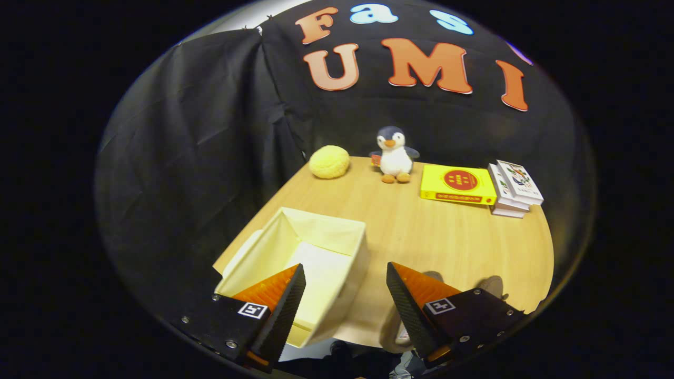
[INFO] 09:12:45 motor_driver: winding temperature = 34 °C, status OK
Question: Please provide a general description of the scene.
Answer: A wide-angle view shows a light wooden table with a plush penguin, a fluffy yellow ball, an open cream box, a flat yellow item and a stack of white items on it. Behind the table hangs a dark cloth decorated with large colourful letters. Two gripper fingers with orange inner surfaces extend into the view from below.

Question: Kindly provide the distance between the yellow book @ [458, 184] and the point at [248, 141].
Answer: ~1.055 m

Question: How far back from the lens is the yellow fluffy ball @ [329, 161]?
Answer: ~0.641 m

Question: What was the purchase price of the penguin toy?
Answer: The photo cannot show that.

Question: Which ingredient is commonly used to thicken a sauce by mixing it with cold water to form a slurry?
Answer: Cornstarch.

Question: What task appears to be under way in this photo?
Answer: A gripper appears to be approaching a tabletop, possibly to pick up or sort objects, although the exact task is not certain.

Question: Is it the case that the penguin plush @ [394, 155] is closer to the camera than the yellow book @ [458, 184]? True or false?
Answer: false

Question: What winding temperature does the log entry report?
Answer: The log entry reports a winding temperature of 34 °C.

